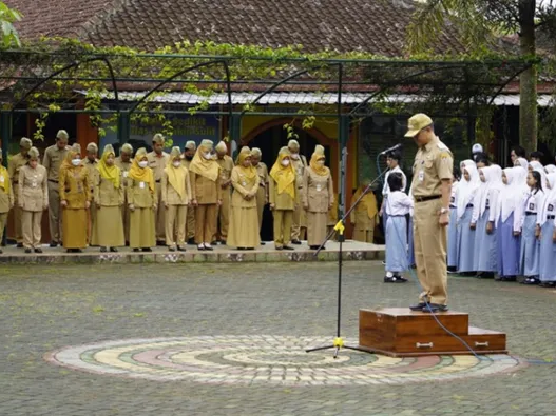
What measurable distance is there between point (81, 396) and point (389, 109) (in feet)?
60.8

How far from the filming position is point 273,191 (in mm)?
24815

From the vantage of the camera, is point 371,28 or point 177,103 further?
point 371,28

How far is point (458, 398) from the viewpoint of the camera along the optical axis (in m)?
8.67

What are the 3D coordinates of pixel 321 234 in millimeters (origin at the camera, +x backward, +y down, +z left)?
(-25211, 542, -888)

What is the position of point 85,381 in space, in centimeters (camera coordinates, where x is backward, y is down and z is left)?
(-931, 132, 145)

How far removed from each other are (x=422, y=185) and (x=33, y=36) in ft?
74.3

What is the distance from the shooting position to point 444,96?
26027mm

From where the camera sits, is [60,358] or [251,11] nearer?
[60,358]

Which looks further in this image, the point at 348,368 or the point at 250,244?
the point at 250,244

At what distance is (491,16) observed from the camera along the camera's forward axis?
26782mm

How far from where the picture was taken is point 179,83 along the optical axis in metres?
27.1

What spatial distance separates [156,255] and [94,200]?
165cm

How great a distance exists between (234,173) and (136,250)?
2455 mm

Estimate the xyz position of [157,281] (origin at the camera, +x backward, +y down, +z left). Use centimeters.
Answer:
(-1900, 114, 186)

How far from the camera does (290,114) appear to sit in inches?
976

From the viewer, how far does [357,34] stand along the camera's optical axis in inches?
1335

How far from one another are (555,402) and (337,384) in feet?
5.52

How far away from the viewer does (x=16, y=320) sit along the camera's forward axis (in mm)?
13585

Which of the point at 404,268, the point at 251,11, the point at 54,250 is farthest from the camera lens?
the point at 251,11

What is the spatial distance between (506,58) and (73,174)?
890cm

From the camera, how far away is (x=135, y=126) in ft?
93.5

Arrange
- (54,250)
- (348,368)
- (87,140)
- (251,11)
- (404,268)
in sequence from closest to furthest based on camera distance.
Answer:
(348,368), (404,268), (54,250), (87,140), (251,11)
